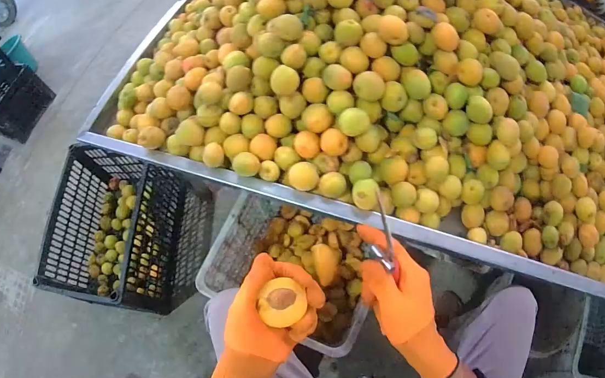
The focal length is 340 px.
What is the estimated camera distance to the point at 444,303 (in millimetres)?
825

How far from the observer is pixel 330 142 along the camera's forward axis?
529 millimetres

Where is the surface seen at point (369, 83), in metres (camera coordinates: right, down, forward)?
(0.109, -0.163, 0.503)

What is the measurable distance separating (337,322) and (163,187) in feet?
2.10

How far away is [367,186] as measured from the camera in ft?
1.68

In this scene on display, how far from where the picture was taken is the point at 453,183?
0.52m

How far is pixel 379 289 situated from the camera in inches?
12.11

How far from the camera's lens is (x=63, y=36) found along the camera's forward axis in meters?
1.52

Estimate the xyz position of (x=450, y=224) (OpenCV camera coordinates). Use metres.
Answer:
(0.260, 0.060, 0.545)

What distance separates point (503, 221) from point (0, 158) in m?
2.00

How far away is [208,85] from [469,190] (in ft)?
1.59

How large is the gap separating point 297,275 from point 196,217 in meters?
0.76

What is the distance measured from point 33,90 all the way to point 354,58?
1.56 metres

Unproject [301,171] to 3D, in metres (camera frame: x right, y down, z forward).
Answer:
(-0.001, -0.028, 0.536)

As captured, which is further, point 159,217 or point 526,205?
point 159,217

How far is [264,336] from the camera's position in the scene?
0.30 m

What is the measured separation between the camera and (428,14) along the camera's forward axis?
47.7 cm

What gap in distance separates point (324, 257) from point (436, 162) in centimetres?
25.2

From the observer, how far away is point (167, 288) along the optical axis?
0.90m
